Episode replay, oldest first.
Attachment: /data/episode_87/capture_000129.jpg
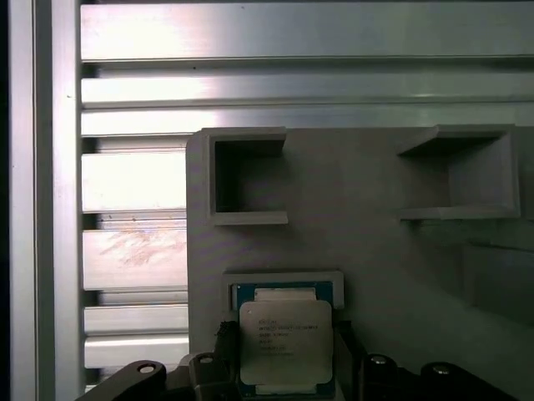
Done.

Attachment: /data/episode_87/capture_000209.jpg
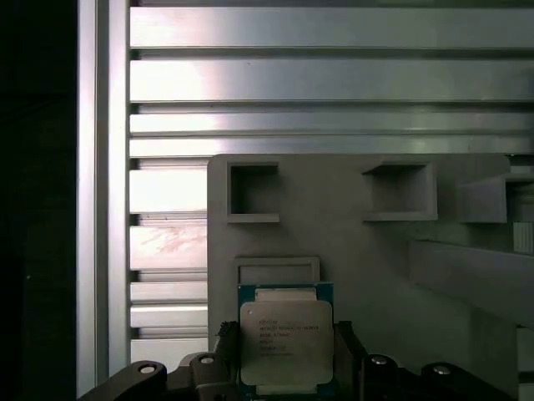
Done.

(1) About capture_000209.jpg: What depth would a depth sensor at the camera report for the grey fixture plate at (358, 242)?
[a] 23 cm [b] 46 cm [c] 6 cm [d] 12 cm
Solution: a
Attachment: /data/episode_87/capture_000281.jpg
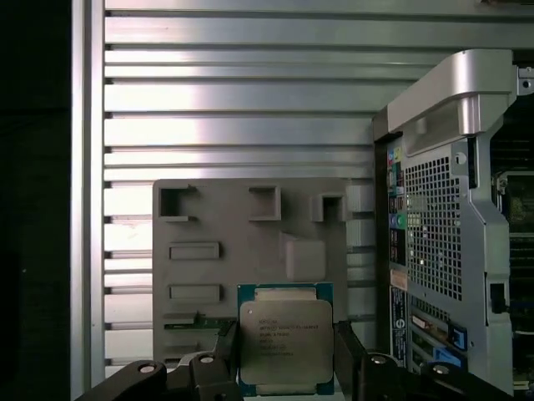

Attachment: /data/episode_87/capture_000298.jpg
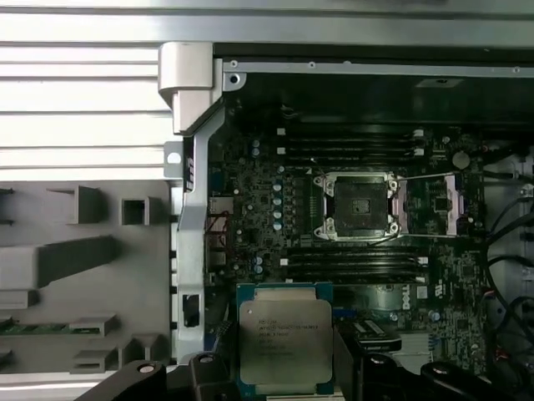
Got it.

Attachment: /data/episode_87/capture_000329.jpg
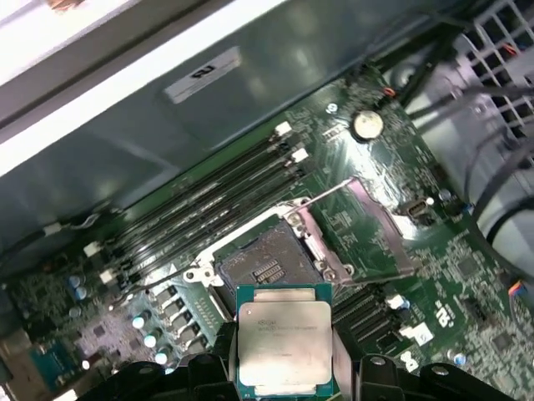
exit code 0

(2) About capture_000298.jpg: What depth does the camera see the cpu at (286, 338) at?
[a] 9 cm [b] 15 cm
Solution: b
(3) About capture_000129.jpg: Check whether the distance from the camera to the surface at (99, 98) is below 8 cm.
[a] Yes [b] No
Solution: b
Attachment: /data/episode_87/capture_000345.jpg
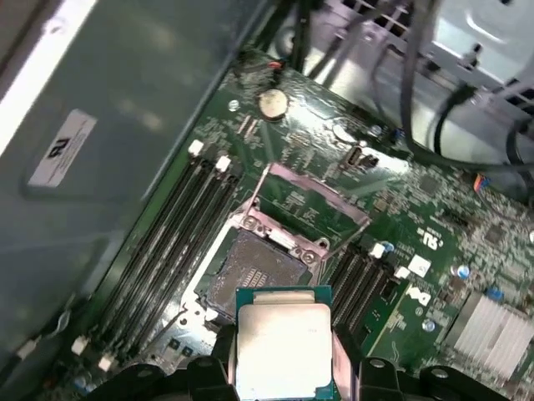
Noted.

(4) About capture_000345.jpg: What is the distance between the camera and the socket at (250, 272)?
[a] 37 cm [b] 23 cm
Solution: b
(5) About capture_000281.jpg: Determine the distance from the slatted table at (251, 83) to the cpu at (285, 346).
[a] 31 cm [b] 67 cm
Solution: a
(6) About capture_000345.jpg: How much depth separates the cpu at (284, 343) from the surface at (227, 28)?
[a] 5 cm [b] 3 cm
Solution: a
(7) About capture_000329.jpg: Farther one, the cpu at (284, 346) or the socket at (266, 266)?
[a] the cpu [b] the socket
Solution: b
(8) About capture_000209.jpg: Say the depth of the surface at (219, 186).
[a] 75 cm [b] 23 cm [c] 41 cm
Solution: b
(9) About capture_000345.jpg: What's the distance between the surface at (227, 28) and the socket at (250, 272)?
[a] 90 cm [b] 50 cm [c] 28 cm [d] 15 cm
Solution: d
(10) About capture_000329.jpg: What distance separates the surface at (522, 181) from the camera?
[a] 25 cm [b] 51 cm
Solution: a
